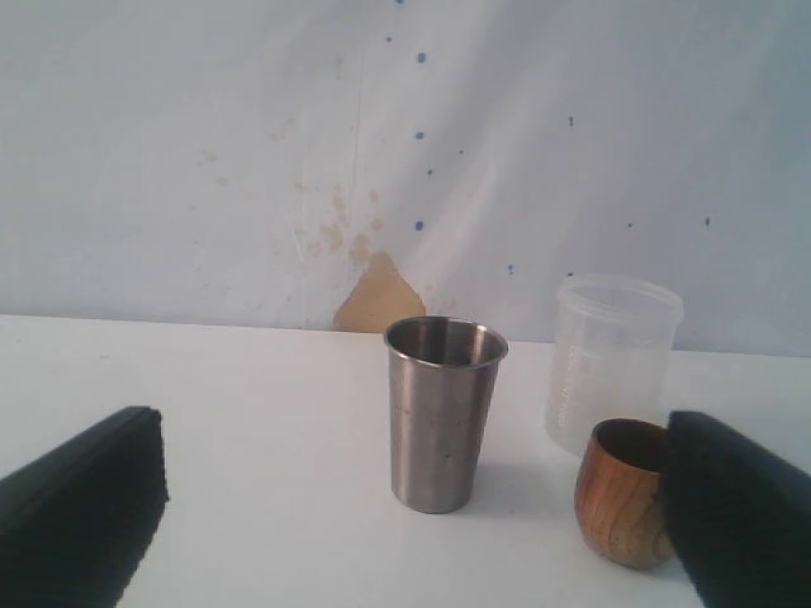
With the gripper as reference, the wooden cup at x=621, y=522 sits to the right.
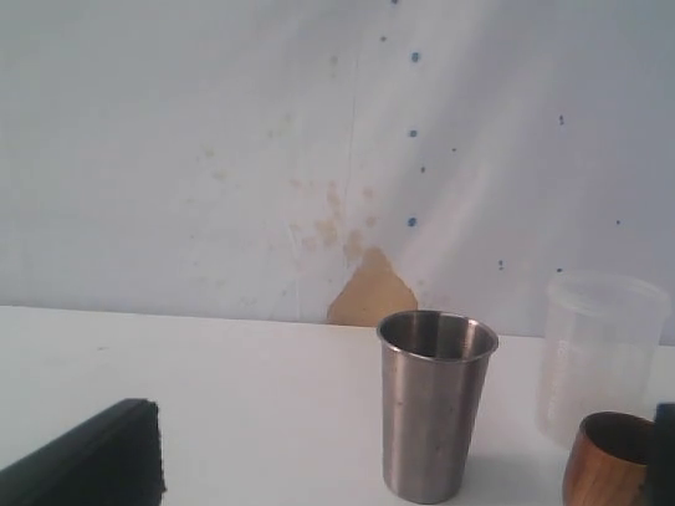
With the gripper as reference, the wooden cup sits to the right.
